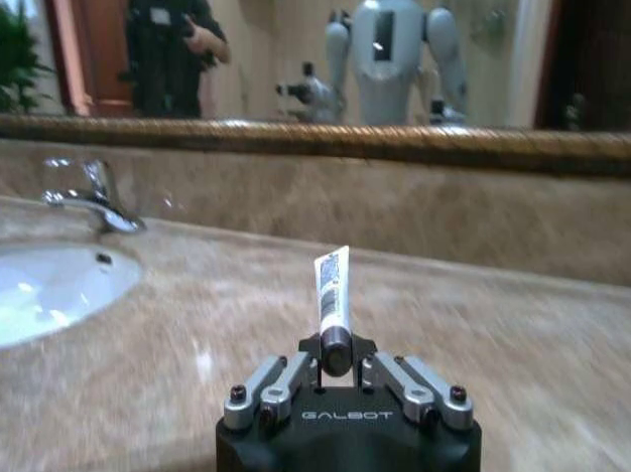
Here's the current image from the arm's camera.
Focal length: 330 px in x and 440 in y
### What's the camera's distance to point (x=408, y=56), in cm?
123.0 cm.

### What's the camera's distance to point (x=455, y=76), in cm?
126.1 cm.

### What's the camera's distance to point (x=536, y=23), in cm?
151.0 cm.

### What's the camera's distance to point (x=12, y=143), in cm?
96.1 cm.

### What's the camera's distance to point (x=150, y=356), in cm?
37.3 cm.

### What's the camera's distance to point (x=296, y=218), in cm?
65.9 cm.

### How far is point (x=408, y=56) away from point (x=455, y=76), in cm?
19.7 cm.

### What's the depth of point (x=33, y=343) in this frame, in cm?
39.2 cm.

